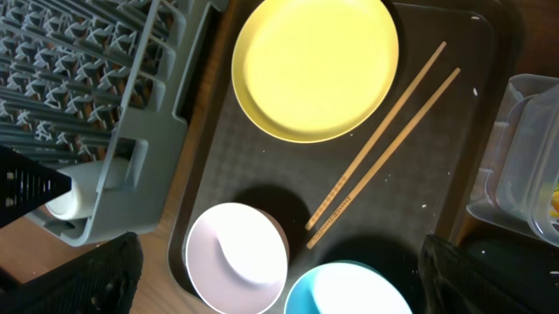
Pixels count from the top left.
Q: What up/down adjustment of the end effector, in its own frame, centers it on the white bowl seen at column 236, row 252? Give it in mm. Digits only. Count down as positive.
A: +180
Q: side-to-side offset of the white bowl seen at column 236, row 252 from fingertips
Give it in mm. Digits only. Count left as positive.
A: +51
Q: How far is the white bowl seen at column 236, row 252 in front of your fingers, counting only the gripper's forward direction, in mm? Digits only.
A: 194
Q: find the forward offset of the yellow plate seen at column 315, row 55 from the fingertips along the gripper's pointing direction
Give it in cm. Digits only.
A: 27.4
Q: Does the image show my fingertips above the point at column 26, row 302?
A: yes
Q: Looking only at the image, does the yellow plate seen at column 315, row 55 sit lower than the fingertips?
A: no
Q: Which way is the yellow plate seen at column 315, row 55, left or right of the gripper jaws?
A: right
